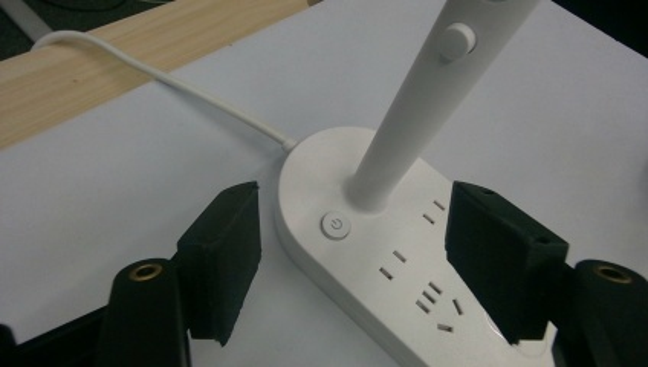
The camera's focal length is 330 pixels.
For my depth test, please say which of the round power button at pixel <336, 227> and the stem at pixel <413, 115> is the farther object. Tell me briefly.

the round power button

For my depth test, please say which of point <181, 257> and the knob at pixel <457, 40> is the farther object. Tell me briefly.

the knob at pixel <457, 40>

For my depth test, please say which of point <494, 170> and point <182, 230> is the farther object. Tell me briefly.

point <494, 170>

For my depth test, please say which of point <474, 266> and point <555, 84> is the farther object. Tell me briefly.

point <555, 84>

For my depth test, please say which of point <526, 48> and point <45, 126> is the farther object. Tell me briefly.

point <526, 48>

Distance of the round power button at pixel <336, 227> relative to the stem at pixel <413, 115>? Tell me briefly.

Looks like 0.078 m.

